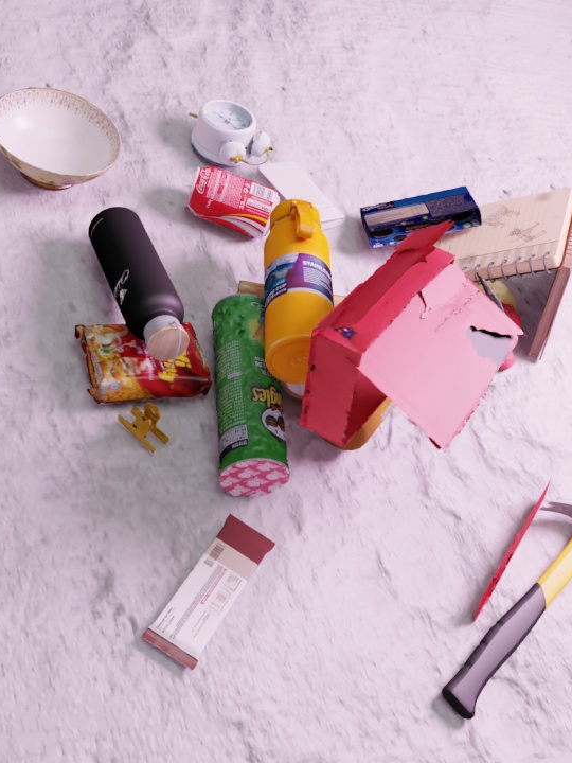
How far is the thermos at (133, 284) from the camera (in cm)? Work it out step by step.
Edge pixels: (107, 208), (174, 360)
True size parallel to the image plane ≈ 17.5 cm
Size in pixels = sqrt((174 - 107)^2 + (360 - 208)^2) = 166 px
Focal length ≈ 970 px
Depth = focal length * true size / size in pixels = 970 * 17.5 / 166 = 102.3 cm
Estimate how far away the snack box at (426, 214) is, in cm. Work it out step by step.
Edge pixels: (362, 229), (477, 205)
True size parallel to the image plane ≈ 15.6 cm
Size in pixels = sqrt((477 - 362)^2 + (229 - 205)^2) = 117 px
Depth = focal length * true size / size in pixels = 970 * 15.6 / 117 = 129.3 cm
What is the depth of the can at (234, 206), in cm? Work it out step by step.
Edge pixels: (193, 187), (270, 216)
True size parallel to the image plane ≈ 10.2 cm
Size in pixels = sqrt((270 - 193)^2 + (216 - 187)^2) = 82 px
Depth = focal length * true size / size in pixels = 970 * 10.2 / 82 = 120.7 cm
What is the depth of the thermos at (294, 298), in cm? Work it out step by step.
Edge pixels: (299, 199), (299, 398)
True size parallel to the image plane ≈ 21.9 cm
Size in pixels = 398 - 199 = 199 px
Depth = focal length * true size / size in pixels = 970 * 21.9 / 199 = 106.7 cm
